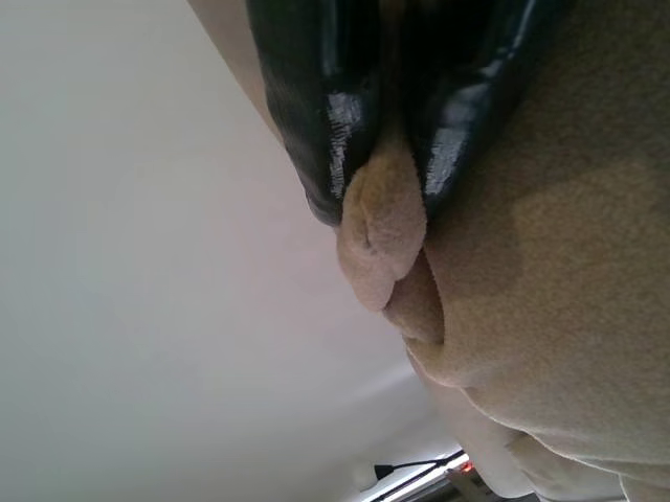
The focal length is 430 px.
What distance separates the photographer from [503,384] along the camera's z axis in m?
0.106

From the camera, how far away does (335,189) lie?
0.071m

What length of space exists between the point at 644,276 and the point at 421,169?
0.042 metres

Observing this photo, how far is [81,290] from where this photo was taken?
81.1 centimetres

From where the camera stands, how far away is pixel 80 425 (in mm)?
885

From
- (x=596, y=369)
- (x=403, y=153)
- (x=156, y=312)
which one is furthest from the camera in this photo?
(x=156, y=312)

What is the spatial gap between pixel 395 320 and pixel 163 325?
2.710 ft

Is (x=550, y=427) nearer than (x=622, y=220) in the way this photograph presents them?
No

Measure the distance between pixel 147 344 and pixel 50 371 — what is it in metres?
0.228

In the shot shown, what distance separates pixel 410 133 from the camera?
6.4cm

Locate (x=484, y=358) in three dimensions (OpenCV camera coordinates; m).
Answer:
(0.035, 0.026, 0.099)

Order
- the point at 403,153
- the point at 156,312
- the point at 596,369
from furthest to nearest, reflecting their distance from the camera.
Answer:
the point at 156,312, the point at 596,369, the point at 403,153

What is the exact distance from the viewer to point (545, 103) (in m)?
0.069

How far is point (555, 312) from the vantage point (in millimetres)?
82

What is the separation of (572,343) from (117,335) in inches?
34.82

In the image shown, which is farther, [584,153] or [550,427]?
[550,427]

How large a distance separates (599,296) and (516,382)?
0.115ft

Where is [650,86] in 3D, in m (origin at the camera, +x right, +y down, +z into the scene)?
(0.046, -0.023, 0.062)

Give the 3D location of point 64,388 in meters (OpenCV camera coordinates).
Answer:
(-0.573, 0.301, 0.893)

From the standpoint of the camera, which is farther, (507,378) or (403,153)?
(507,378)

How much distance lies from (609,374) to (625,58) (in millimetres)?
60

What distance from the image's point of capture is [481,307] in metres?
0.090

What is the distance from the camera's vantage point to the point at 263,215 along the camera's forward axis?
82.3cm
